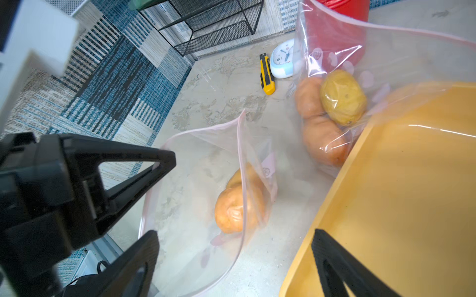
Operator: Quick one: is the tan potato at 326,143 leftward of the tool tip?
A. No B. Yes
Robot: A.
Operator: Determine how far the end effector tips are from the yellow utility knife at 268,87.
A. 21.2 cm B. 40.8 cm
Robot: B.
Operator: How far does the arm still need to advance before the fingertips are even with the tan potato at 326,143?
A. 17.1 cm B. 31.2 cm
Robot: A.
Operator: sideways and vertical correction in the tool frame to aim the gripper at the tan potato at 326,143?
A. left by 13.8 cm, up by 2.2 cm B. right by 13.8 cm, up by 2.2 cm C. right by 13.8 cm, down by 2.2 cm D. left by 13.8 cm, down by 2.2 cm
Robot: C.
